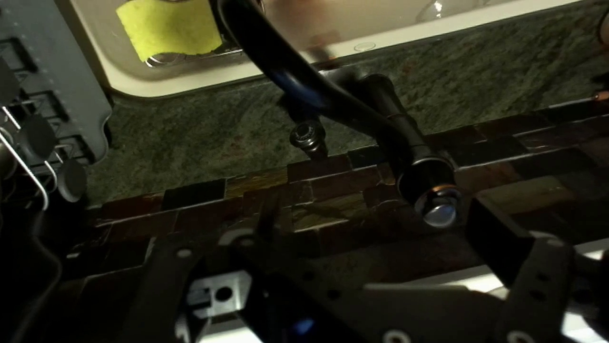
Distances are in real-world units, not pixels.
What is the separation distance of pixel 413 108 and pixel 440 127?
0.063 meters

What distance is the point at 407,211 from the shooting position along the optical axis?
433 millimetres

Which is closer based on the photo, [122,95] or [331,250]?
[331,250]

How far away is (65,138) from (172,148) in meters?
0.130

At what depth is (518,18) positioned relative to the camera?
465 mm

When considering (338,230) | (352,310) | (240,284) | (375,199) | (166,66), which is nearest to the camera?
(352,310)

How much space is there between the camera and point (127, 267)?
44.6cm

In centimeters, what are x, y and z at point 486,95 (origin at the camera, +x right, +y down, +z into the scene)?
(26.7, -11.6, 52.0)

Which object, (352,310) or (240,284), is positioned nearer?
(352,310)

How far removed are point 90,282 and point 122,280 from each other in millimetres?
43

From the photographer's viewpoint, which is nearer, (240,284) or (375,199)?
(240,284)

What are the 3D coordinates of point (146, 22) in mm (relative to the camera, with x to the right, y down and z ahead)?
(-209, -195, 453)

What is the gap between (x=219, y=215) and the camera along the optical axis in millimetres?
493

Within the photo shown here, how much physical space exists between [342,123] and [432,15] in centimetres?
34.5

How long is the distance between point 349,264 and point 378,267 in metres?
0.032

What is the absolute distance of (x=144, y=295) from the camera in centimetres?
9.1

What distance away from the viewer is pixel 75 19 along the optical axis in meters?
0.409

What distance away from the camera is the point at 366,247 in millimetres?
402

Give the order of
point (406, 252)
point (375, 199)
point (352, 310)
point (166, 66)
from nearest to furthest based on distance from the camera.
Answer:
point (352, 310) < point (406, 252) < point (375, 199) < point (166, 66)

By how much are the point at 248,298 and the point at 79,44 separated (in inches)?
16.20

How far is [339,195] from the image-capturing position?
47.9 centimetres

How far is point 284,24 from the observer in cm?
50.7

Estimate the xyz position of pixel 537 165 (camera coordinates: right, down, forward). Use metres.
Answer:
(0.300, -0.010, 0.455)
